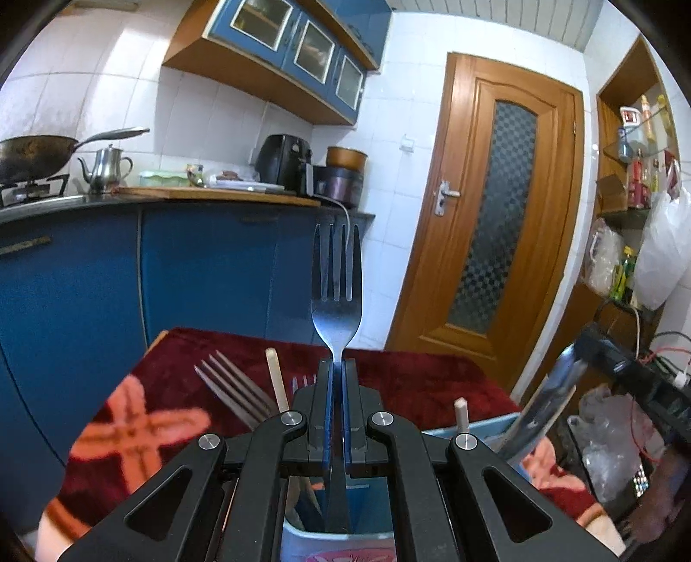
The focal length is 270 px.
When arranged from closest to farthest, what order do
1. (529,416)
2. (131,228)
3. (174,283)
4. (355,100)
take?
1. (529,416)
2. (131,228)
3. (174,283)
4. (355,100)

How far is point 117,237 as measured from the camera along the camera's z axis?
37.9cm

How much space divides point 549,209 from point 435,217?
25.33 inches

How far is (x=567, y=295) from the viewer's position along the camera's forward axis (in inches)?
39.66

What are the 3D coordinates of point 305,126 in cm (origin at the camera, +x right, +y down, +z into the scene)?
(-21.2, -106.1, 142.8)

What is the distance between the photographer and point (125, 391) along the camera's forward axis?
0.217m

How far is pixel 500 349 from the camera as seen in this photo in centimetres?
128.1

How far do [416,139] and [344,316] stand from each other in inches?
58.44

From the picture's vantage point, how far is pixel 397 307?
1488 mm

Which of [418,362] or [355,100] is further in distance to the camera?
[355,100]

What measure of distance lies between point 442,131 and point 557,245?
845mm

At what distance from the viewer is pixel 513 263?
1.160 m

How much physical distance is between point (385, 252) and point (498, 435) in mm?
1387

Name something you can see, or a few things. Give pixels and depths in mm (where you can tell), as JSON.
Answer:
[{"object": "chopstick", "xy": [277, 381], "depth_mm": 114}, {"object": "pale blue utensil box", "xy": [337, 538]}, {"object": "red patterned cloth", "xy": [410, 381], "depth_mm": 377}, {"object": "steel fork", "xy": [337, 321], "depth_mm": 132}]

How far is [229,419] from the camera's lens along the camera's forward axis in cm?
24.2

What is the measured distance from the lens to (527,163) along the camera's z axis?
992 millimetres

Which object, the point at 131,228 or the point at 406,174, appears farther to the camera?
the point at 406,174

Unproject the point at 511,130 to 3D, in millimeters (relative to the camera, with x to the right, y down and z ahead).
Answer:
(892, -857, 971)
